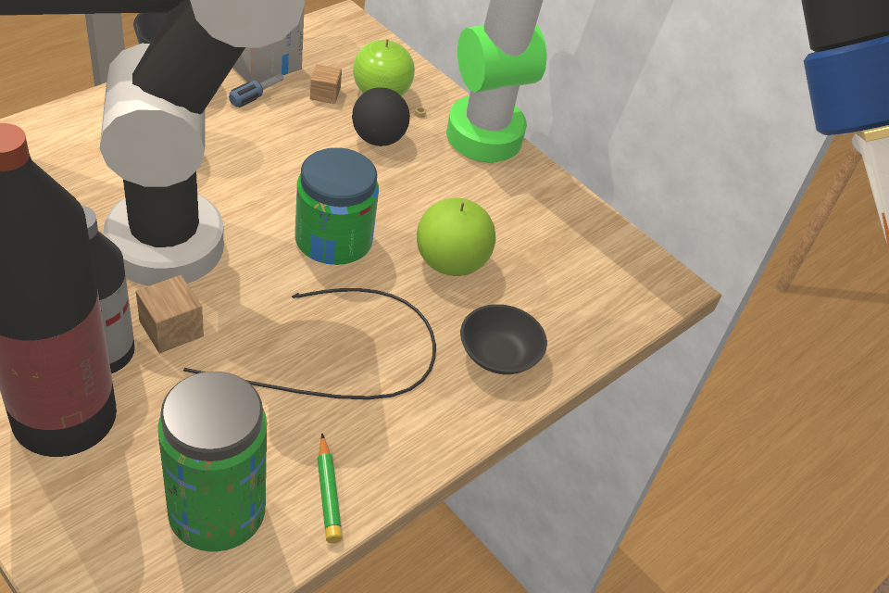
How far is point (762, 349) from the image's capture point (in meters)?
2.308

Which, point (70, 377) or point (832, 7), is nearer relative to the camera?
point (832, 7)

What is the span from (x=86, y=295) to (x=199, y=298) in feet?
0.801

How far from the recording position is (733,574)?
1.916m

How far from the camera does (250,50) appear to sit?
1216 mm

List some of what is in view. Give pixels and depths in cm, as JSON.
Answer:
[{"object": "marker", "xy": [329, 494], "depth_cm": 87.6}, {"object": "ball", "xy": [381, 117], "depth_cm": 116.2}]

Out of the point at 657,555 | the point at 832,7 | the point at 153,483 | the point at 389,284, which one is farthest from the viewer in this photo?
the point at 657,555

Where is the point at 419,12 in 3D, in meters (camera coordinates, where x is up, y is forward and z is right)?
(0.375, 1.371, -0.034)

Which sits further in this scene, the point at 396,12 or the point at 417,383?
the point at 396,12

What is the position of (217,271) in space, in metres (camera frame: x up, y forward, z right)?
(0.026, 1.046, -0.229)

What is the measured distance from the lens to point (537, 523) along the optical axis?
1.709 meters

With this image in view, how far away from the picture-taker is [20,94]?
2.543 m

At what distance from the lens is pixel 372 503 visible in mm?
891

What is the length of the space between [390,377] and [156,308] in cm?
22.5

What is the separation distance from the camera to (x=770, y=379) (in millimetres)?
2251

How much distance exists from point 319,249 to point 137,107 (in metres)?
0.250

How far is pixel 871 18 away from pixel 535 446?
105.9 centimetres

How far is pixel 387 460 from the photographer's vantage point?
922mm
